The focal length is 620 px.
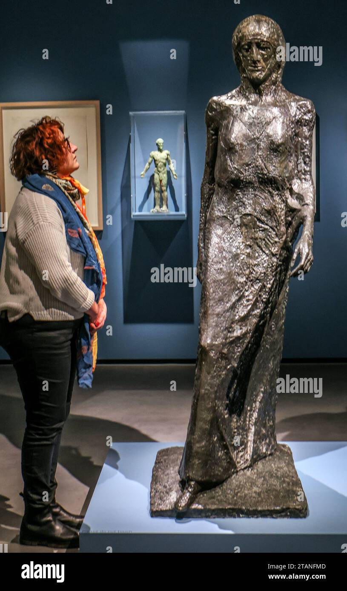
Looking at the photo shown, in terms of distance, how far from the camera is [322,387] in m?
5.51

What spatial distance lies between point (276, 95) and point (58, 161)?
1.07 m

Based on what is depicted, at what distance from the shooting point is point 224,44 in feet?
19.2

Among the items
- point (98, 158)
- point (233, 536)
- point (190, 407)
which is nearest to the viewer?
point (233, 536)

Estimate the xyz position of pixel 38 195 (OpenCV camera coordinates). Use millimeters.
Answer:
(-575, -424, 2637)

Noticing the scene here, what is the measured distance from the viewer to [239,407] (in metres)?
3.04

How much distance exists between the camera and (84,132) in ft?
19.6

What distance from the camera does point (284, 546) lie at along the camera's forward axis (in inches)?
103

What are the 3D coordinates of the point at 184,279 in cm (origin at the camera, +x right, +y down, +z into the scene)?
(11, -16, 618)

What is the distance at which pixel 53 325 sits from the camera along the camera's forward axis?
271 cm

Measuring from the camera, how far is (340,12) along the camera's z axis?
5805mm

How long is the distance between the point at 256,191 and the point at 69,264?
95cm

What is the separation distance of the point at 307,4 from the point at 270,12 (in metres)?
0.35

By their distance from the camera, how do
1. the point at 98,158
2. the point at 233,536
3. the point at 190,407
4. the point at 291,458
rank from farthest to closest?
the point at 98,158 → the point at 190,407 → the point at 291,458 → the point at 233,536

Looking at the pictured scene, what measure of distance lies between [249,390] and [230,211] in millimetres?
886

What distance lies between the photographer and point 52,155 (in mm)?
2725

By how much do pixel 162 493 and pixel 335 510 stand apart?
0.79 metres

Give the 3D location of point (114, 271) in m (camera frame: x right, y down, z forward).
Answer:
(-0.58, -0.24, 6.18)

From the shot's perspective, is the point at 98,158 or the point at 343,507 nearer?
the point at 343,507

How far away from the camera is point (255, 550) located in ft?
8.58

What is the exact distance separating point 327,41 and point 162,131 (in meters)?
1.75

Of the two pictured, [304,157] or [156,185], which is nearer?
[304,157]

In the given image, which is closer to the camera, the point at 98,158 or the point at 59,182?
the point at 59,182
